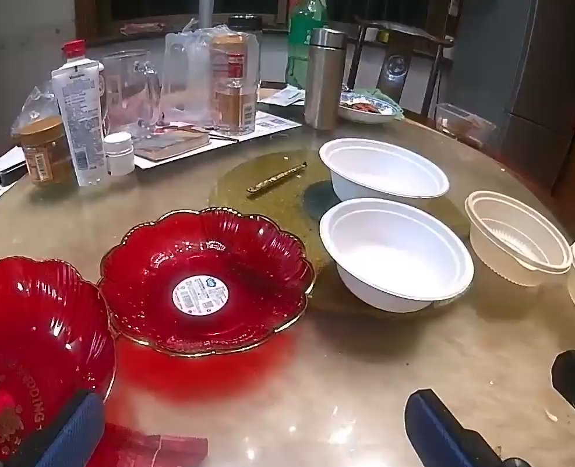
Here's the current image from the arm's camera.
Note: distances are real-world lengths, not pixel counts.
Query: Point [142, 444] to point [56, 72], how far? Answer in a sentence.
Result: The real-world distance between point [142, 444] and point [56, 72] is approximately 0.387 meters.
Query: Is the distance from the camera to point [416, 300] greater than the distance to point [154, 16]? Reply YES or NO.
Result: NO
Query: Need depth of point [142, 444] from the camera. Tell me briefly.
Result: The range from the camera to point [142, 444] is 0.174 meters.
Query: Where along the depth axis is point [410, 304], counting from the camera? Tell me briefly.
Result: The camera is separated from point [410, 304] by 0.241 meters.
Query: From the camera's point of view, which is nearer: point [56, 72] or point [458, 453]? Answer in a sentence.
Result: Of point [56, 72] and point [458, 453], the camera is closer to point [458, 453].
Query: For this image, is point [157, 372] less than 0.5 meters away from the camera? Reply YES or NO.
Result: YES
